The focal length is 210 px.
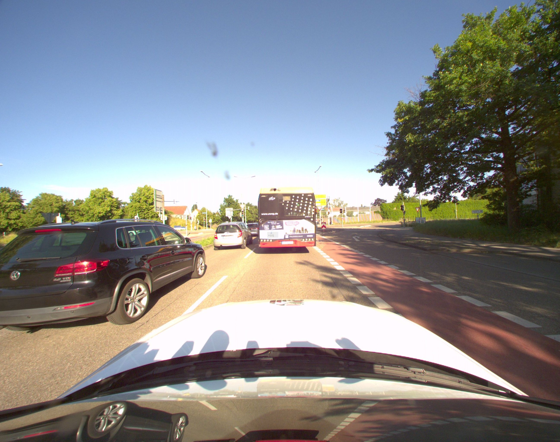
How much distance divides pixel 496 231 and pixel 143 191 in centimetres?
6620

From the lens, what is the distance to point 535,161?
534 inches

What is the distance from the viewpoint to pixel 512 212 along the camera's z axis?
11253 millimetres

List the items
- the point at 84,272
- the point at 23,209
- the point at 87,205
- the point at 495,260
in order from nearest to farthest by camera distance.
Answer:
the point at 84,272, the point at 495,260, the point at 87,205, the point at 23,209

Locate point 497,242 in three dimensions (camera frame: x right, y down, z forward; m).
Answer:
(10.37, 1.11, 10.18)

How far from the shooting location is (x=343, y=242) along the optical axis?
1416 cm

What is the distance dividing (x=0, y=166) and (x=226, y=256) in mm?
31614

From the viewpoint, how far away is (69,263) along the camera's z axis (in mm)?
2785

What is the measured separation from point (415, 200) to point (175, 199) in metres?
68.4

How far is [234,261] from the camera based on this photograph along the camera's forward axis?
809 cm

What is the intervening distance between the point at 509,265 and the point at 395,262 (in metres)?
3.18

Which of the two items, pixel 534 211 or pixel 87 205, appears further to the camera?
pixel 87 205

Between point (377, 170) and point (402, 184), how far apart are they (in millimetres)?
1923

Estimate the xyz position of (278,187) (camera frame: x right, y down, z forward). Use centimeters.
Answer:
(-25, -143, 930)

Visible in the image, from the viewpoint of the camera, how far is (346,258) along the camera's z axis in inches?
322

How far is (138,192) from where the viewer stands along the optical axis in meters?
56.4

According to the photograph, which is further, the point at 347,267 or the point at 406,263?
the point at 406,263

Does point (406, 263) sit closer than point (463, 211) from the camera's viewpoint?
Yes

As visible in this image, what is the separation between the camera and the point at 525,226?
11687 millimetres

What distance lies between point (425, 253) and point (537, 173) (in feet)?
41.4

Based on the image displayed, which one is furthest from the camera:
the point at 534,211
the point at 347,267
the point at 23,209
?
the point at 23,209

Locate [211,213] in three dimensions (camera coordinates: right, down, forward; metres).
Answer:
(-24.46, -1.92, 70.48)

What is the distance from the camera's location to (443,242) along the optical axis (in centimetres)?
1116
